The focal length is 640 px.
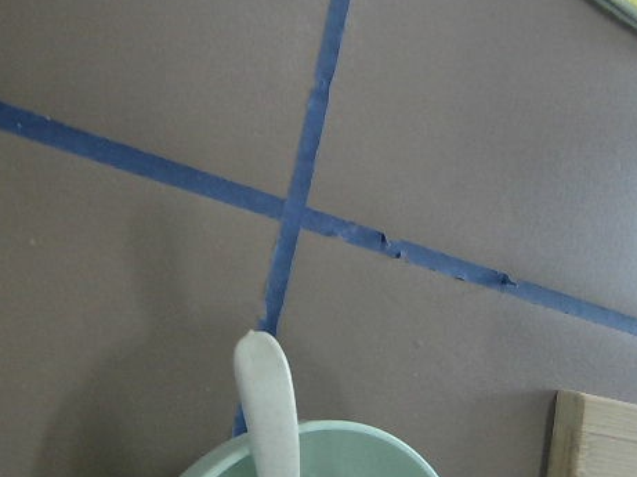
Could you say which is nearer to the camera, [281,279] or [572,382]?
[281,279]

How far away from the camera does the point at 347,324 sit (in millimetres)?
296

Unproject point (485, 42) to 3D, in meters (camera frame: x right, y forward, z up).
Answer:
(0.090, 0.340, 0.105)

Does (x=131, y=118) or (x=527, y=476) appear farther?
(x=527, y=476)

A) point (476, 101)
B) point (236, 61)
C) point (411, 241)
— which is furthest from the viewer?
point (476, 101)

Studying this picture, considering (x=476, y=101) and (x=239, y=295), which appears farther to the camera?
(x=476, y=101)

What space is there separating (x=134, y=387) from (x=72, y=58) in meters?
0.128

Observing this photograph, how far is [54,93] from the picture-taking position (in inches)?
9.37

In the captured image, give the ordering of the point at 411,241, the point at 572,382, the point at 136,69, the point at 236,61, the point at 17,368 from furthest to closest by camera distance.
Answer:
the point at 572,382
the point at 411,241
the point at 236,61
the point at 136,69
the point at 17,368

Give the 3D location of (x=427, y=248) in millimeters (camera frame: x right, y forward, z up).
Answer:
(54, 318, -5)

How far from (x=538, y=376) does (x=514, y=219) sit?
0.086 m

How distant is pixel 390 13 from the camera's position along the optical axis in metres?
0.311

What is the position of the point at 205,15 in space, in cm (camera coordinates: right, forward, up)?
(-4.8, 26.6, 9.3)

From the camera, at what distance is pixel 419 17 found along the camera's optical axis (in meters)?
0.319

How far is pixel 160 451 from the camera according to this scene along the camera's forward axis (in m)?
0.254

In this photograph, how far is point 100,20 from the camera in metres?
0.246

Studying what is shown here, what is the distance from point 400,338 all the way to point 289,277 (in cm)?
6.5

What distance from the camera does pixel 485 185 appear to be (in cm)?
33.7

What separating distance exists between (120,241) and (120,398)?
0.060 m

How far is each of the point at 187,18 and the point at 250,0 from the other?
0.102 ft

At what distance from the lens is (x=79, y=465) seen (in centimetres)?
24.1

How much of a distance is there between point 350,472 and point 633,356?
0.221m

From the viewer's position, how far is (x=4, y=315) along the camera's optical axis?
0.230m
